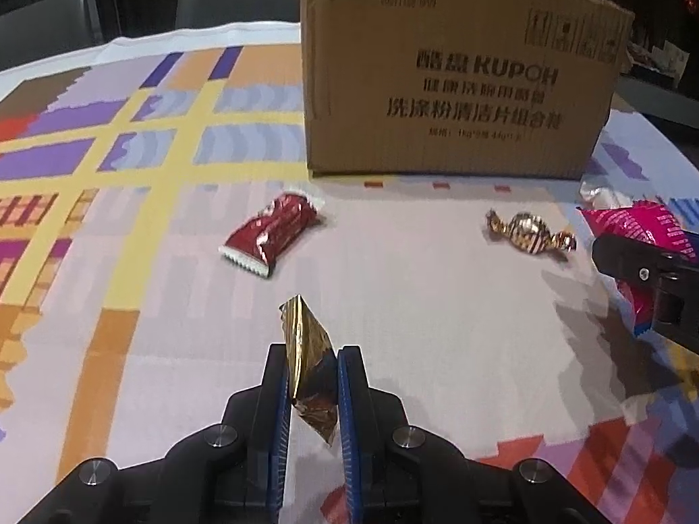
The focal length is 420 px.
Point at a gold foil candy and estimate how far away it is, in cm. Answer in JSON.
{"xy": [312, 361], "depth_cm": 11.0}
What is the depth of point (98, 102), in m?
0.42
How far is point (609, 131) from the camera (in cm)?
37.1
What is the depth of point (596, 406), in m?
0.16
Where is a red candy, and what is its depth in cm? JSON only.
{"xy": [256, 246], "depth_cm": 22.7}
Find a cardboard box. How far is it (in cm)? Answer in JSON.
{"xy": [436, 63], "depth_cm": 22.9}
